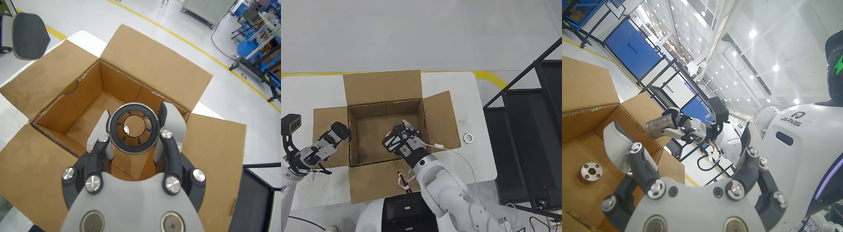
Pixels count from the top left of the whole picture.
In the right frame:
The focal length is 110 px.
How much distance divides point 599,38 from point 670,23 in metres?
4.174

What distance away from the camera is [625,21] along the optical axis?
2.545 meters

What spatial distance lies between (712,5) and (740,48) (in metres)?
2.219

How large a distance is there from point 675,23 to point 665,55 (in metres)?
4.318

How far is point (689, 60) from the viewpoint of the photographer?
6356 mm

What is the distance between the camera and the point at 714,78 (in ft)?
22.076

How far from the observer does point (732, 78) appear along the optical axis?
6.595 metres

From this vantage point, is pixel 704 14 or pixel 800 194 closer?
pixel 800 194

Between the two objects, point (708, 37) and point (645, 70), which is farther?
point (708, 37)

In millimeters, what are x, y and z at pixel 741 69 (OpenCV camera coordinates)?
(2562, -2749, 5834)

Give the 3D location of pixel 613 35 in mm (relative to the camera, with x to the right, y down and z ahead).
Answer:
(-2205, -2212, 2598)

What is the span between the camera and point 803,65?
3.661m

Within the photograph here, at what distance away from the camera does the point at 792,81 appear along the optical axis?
422.9 centimetres

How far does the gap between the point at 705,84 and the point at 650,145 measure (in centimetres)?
687.0

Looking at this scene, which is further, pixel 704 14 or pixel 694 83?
pixel 704 14

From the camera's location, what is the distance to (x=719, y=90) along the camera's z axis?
6.886 m

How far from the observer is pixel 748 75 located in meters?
5.788
